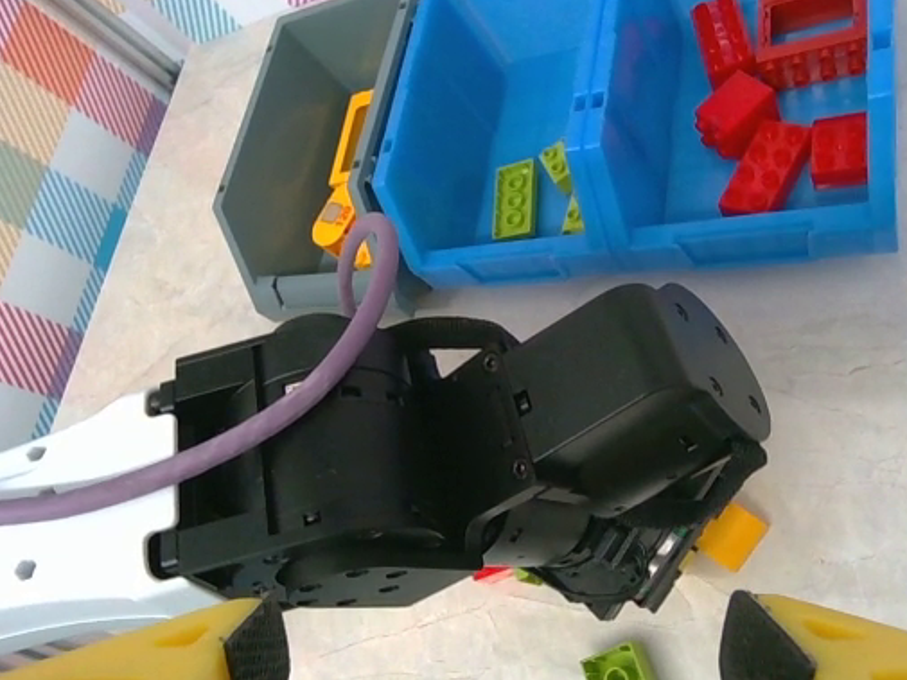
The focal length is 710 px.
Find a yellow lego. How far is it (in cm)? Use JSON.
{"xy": [737, 535], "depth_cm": 37.4}
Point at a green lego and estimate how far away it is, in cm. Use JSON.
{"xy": [624, 677], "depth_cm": 37.6}
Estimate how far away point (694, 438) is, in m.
0.200
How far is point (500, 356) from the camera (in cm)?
22.3
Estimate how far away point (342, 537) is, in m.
0.176
